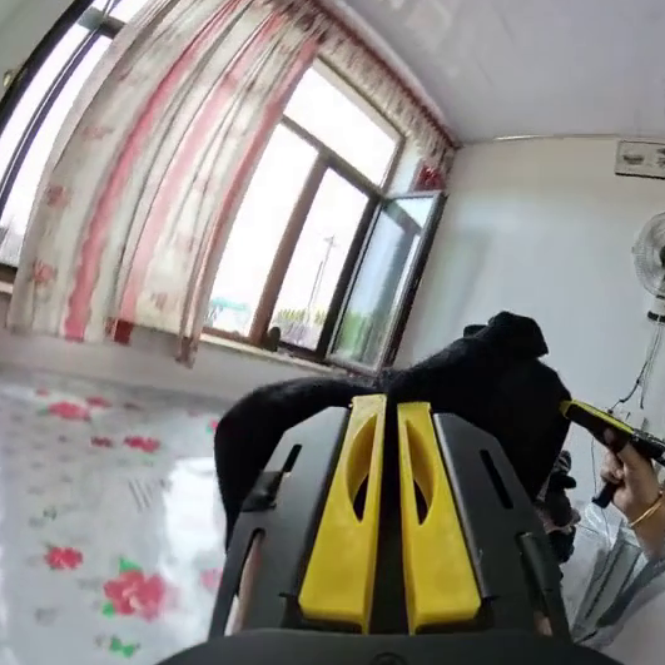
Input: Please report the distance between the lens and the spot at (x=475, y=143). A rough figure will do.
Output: Maybe 282 centimeters.
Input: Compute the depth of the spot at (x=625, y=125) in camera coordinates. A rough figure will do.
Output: The camera is 174 centimeters from the spot at (x=625, y=125).
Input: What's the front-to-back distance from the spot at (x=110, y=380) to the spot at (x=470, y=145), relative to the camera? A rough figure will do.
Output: It's 104 centimeters farther away.
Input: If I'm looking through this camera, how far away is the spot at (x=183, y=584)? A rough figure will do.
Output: 61 centimeters, roughly.
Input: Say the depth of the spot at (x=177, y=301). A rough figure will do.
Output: Its depth is about 194 centimeters.
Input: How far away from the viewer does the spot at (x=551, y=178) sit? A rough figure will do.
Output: The depth is 220 centimeters.
